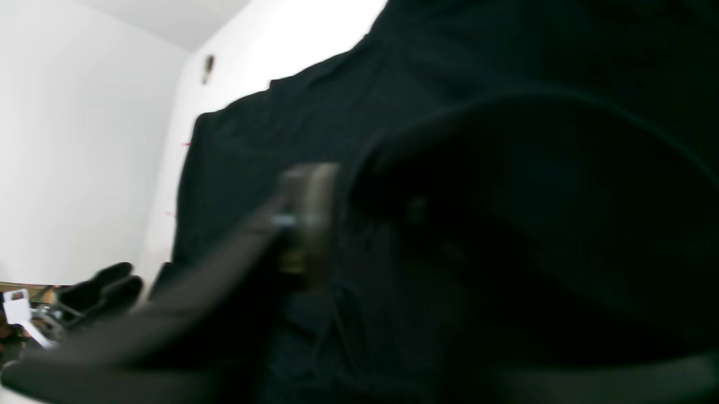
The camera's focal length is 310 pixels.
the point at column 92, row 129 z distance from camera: 26.7 inches
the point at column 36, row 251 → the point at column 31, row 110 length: 12.0 inches
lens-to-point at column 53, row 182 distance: 26.1 inches
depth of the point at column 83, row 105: 26.1 inches
